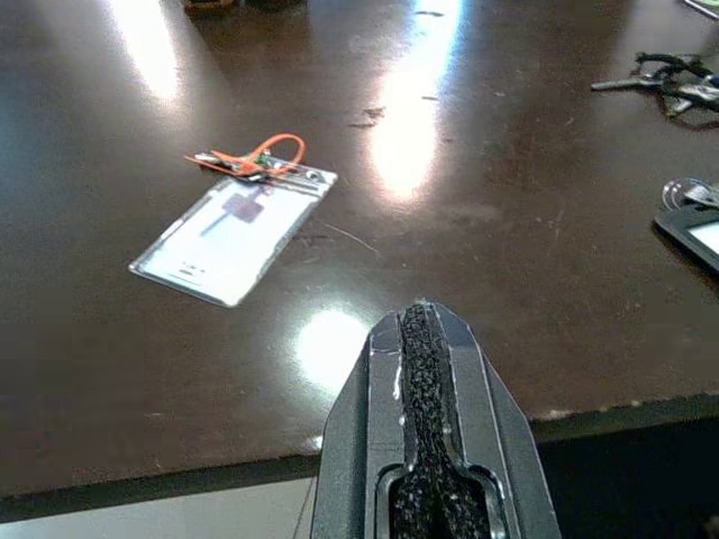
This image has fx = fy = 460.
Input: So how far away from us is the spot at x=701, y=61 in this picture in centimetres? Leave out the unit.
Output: 37.7
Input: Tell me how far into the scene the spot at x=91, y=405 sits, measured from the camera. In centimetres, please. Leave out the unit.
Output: 18.7
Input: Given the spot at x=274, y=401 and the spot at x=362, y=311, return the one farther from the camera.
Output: spot at x=362, y=311
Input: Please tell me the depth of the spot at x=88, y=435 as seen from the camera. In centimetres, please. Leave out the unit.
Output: 17.8
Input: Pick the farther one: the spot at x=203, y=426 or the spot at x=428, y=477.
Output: spot at x=203, y=426
